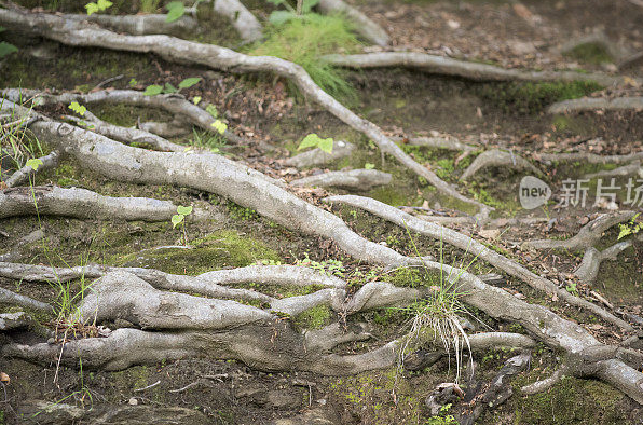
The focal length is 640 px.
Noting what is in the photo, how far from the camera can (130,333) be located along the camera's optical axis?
377 centimetres

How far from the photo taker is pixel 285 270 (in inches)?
167

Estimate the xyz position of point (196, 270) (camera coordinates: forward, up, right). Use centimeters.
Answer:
(424, -38, -82)

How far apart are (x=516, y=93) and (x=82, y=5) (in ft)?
14.3

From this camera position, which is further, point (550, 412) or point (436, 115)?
point (436, 115)

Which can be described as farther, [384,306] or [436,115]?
[436,115]

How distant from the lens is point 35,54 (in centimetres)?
580

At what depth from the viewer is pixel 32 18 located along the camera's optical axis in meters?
5.66

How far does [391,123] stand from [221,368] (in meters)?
3.11

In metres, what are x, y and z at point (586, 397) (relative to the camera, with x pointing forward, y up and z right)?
(3.98, -1.14, 1.63)

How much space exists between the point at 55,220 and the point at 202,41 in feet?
8.14

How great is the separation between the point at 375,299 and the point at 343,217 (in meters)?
0.81

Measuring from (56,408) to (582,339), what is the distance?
3151 mm

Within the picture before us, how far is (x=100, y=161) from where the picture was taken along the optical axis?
4790mm

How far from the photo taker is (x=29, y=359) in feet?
12.0

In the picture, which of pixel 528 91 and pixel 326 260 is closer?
pixel 326 260

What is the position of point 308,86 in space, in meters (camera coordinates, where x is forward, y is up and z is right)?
(5.72, 1.13, -0.12)

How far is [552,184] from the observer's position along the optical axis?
573cm

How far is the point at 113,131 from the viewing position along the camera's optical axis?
5082mm

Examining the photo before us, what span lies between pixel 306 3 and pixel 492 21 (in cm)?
254

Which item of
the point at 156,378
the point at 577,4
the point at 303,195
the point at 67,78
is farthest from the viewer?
the point at 577,4

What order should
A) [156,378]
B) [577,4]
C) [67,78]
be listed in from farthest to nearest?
[577,4] > [67,78] > [156,378]

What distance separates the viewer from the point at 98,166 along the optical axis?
4807 mm
